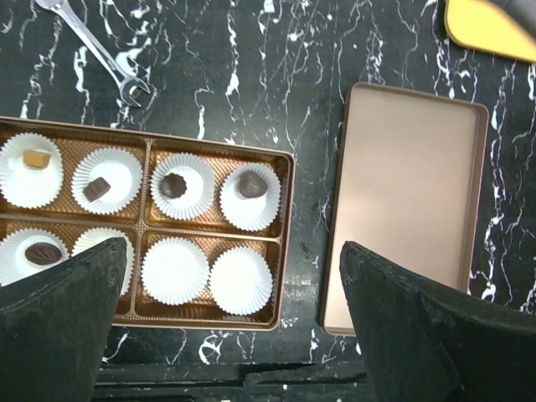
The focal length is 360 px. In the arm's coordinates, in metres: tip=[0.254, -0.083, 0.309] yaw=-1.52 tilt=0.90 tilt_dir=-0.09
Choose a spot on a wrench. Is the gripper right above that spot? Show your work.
Wrench: pixel (129, 83)
Where the gripper would land: (193, 222)
Gap right in the picture ≈ -0.075 m
Gap up in the picture ≈ 0.161 m
Picture right, in the arm's axes = (cos(yaw), sin(yaw)) = (cos(-1.52), sin(-1.52)) = (0.051, -0.999)
Picture up, in the arm's axes = (-sin(yaw), cos(yaw)) = (0.999, 0.051)
Move = gap right × picture right + gap up × picture up = -0.075 × (0.051, -0.999) + 0.161 × (0.999, 0.051) = (0.157, 0.083) m
New position = tip + move = (0.254, -0.083) + (0.157, 0.083) = (0.411, 0.000) m
Distance to move = √(0.157² + 0.083²) = 0.178 m
Lined up (within 0.02 m)? 0.178 ≥ 0.02, so no
